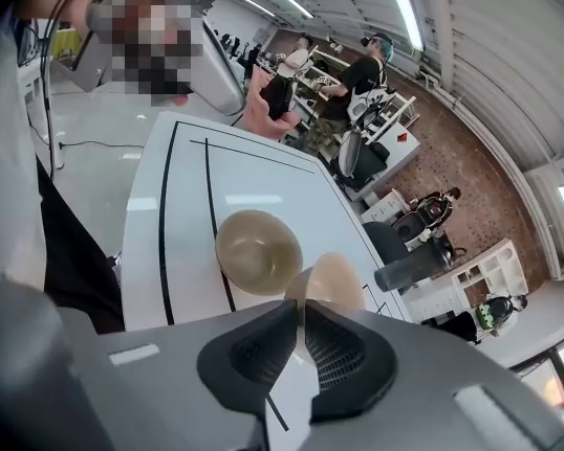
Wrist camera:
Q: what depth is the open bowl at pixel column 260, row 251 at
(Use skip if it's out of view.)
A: 236 millimetres.
